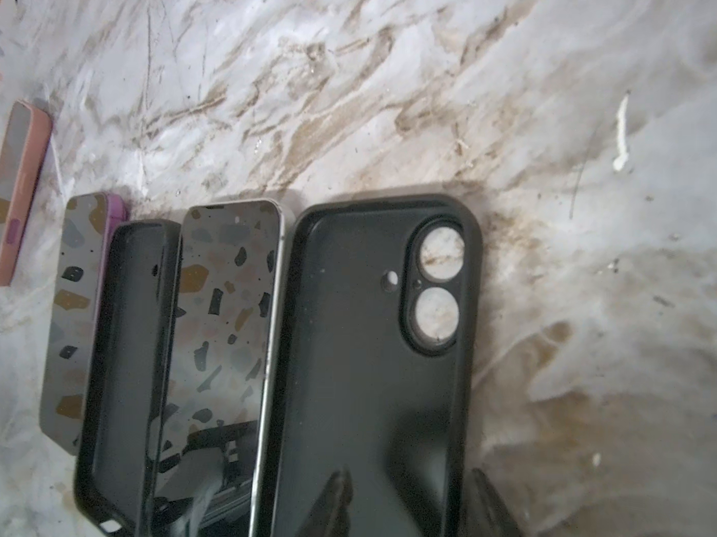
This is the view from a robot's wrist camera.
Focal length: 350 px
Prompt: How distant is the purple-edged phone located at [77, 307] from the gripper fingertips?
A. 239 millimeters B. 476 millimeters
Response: A

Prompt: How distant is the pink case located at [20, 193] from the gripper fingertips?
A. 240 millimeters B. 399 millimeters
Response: B

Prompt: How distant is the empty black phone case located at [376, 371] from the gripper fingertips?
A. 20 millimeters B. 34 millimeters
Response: B

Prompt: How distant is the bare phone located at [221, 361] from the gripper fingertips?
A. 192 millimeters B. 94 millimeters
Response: B

